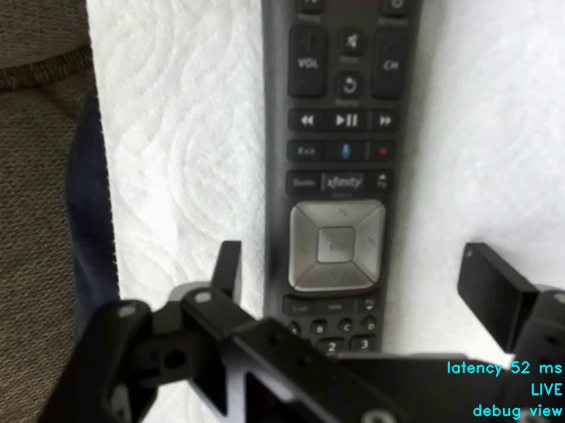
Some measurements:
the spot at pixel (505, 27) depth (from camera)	14.1cm
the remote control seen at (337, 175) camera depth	14.2cm
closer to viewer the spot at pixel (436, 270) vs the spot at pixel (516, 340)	The spot at pixel (516, 340)
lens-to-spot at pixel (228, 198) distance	15.9cm
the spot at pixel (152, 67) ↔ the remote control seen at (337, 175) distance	7.2cm
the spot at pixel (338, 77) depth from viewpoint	13.2cm
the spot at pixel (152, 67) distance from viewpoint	14.3cm
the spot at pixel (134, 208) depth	15.9cm
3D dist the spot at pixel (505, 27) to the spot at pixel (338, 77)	5.8cm
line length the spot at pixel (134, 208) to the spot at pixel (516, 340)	13.3cm
